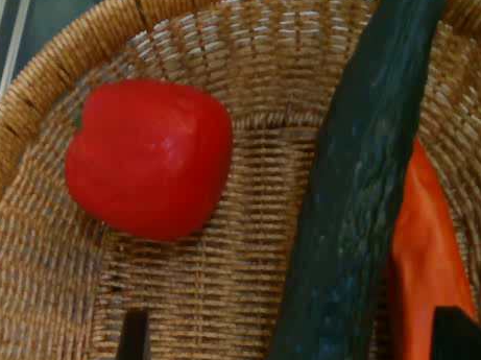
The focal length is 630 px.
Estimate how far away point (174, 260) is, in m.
0.313
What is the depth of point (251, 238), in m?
0.305
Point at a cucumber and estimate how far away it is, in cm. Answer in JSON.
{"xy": [357, 208], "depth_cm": 22.4}
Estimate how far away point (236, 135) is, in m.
0.324
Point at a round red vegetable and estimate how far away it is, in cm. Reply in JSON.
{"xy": [147, 156], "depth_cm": 25.7}
